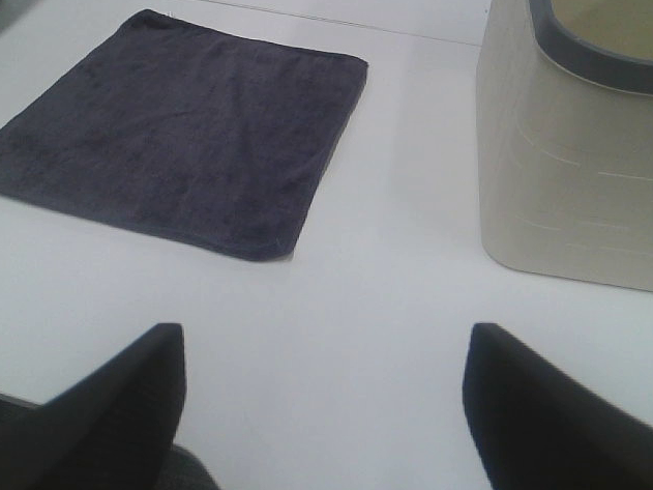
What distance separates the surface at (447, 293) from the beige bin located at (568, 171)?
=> 136 mm
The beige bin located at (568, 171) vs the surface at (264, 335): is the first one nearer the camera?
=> yes
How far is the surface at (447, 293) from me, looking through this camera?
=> 426 mm
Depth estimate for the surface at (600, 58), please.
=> 283 mm
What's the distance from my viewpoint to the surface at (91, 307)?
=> 409 mm
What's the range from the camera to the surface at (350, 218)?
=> 475 mm
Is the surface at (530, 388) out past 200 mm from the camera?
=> no
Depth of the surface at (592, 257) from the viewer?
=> 404 mm
